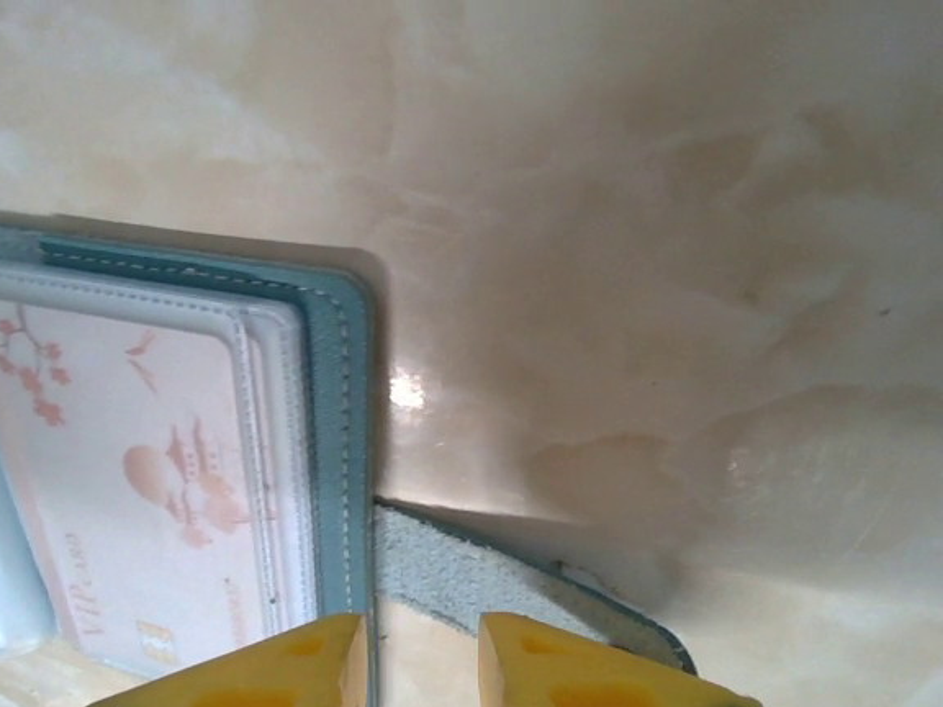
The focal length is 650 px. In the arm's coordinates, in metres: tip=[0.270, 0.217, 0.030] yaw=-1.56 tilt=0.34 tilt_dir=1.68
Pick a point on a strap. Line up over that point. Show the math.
Strap: at (460, 573)
Where the gripper would land: (462, 554)
Error right in the image ≈ 0.000 m
Error up in the image ≈ -0.004 m
Image right, in the arm's axes = (cos(yaw), sin(yaw)) = (cos(-1.56), sin(-1.56)) = (0.011, -1.000)
Image up, in the arm's axes = (-sin(yaw), cos(yaw)) = (1.000, 0.011)
Move = error right × image right + error up × image up = 0.000 × (0.011, -1.000) + (-0.004) × (1.000, 0.011) = (-0.004, 0.000) m
Goal = tip + move = (0.270, 0.217) + (-0.004, 0.000) = (0.266, 0.217) m
Length of the move = √((-0.004)² + 0.000²) = 0.004 m
Lined up before moving (within 0.02 m)? 0.004 < 0.02, so yes
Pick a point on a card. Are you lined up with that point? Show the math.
Card: at (125, 491)
Where the gripper would land: (462, 554)
Error right in the image ≈ -0.062 m
Error up in the image ≈ 0.006 m
Image right, in the arm's axes = (cos(yaw), sin(yaw)) = (cos(-1.56), sin(-1.56)) = (0.011, -1.000)
Image up, in the arm's axes = (-sin(yaw), cos(yaw)) = (1.000, 0.011)
Move = error right × image right + error up × image up = -0.062 × (0.011, -1.000) + 0.006 × (1.000, 0.011) = (0.005, 0.062) m
Goal = tip + move = (0.270, 0.217) + (0.005, 0.062) = (0.275, 0.279) m
Length of the move = √(0.005² + 0.062²) = 0.062 m
Lined up (within 0.02 m)? 0.062 ≥ 0.02, so no
